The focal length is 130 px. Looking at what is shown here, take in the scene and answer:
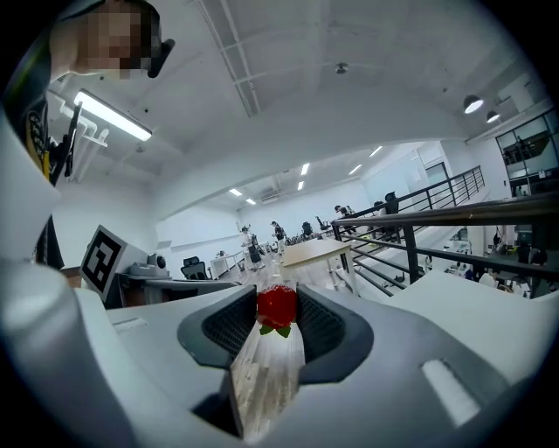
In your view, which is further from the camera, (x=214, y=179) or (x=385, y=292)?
(x=214, y=179)

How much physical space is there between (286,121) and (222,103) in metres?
1.222

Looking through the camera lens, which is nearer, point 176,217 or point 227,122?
point 227,122

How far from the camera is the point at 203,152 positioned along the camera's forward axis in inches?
91.38

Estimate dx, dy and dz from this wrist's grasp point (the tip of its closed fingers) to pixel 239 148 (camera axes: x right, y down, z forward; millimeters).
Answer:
(-729, -1457, 2162)

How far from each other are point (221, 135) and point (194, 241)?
323.1cm

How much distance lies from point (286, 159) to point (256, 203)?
3.736 m

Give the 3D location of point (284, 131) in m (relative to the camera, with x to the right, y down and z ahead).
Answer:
(0.112, -1.698, 2.194)

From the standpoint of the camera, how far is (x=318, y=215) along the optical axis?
5859 mm

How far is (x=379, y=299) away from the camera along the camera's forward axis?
3.760ft

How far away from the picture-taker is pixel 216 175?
91.97 inches

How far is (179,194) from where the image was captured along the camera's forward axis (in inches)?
95.17

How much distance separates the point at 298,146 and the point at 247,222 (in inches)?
171.18

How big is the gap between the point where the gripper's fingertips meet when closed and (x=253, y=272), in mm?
4600

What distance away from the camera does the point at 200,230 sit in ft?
13.964

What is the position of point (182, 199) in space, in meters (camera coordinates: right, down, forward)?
(-2.021, -0.483, 2.414)

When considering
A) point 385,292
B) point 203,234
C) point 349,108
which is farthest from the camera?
point 203,234

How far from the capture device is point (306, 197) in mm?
5789

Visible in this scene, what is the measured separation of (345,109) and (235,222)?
6.188 m

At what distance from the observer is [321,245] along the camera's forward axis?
188.6cm

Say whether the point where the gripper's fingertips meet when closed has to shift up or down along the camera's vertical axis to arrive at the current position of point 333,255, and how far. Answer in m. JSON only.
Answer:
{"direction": "down", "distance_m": 0.344}

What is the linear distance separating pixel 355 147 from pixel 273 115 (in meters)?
1.722

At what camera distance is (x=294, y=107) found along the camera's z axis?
6.957ft

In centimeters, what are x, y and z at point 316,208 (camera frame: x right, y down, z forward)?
(174.3, -60.1, 583.3)

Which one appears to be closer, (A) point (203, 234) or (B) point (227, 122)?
(B) point (227, 122)

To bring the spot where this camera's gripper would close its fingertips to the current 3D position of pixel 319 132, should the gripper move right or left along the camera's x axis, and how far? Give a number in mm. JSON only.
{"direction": "right", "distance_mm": 784}

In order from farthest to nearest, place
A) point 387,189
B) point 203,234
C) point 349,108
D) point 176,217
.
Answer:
1. point 387,189
2. point 203,234
3. point 176,217
4. point 349,108
